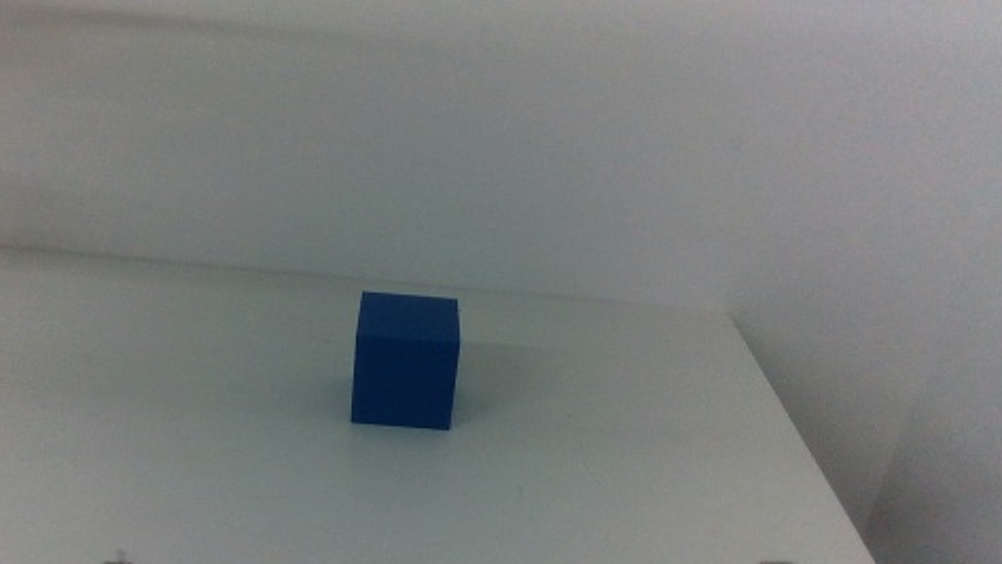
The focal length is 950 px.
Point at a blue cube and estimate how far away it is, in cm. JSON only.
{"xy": [405, 325], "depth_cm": 47.1}
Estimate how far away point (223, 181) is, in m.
0.615
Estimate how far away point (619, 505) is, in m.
0.445
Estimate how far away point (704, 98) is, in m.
0.580
